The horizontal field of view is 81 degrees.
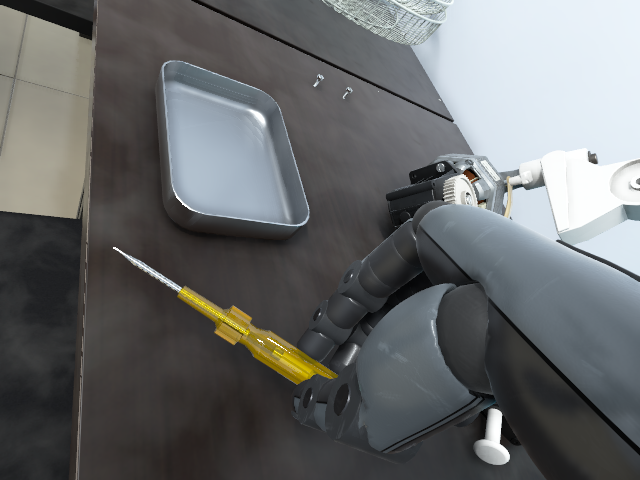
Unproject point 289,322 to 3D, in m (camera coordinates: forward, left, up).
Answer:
(0.222, 0.018, -0.049)

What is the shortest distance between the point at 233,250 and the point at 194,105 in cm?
12.1

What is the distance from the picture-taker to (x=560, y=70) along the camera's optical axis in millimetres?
498

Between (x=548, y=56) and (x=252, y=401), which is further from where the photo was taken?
(x=548, y=56)

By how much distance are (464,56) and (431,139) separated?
0.22 m

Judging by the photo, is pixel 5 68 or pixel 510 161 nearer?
pixel 510 161

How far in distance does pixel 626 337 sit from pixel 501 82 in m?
0.61

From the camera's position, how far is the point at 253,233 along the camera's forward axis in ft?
0.76

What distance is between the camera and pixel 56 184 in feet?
3.17

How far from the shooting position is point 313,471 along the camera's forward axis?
0.18m

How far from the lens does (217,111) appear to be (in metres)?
0.29

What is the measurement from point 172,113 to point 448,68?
54.1 centimetres

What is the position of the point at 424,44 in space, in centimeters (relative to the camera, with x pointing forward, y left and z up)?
(68.9, -19.1, 35.8)

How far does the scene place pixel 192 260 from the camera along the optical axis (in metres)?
0.21

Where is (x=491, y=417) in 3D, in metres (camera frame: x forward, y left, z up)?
(0.255, -0.116, -0.120)

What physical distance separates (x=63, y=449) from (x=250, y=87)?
0.38 meters

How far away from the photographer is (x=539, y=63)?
0.52 m

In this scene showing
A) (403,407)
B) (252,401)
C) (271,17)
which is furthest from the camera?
(271,17)

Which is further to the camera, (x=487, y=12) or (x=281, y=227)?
(x=487, y=12)

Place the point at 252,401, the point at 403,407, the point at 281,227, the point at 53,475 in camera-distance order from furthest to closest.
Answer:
the point at 53,475
the point at 281,227
the point at 252,401
the point at 403,407

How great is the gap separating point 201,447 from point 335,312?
0.269 feet

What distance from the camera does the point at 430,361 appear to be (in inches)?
3.26

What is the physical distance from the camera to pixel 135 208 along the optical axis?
206 millimetres
